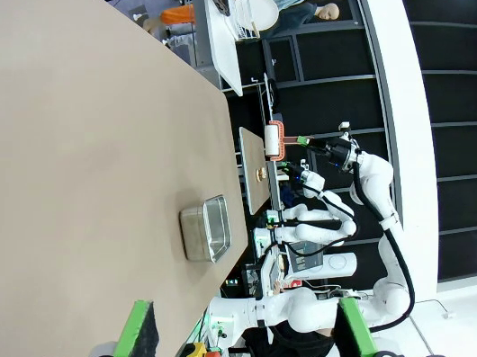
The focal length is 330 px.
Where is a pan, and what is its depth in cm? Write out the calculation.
Pixel: (205, 227)
Edge pixels: (201, 203), (210, 262)
Apparent size = √((210 − 201)² + (262 − 203)²) = 60 px
Actual size ≈ 11.4 cm
Depth = focal length × actual size ÷ apparent size = 330 × 11.4 ÷ 60 = 62.7 cm
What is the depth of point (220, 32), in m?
1.274
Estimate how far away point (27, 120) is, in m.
0.259
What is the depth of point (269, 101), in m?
3.420
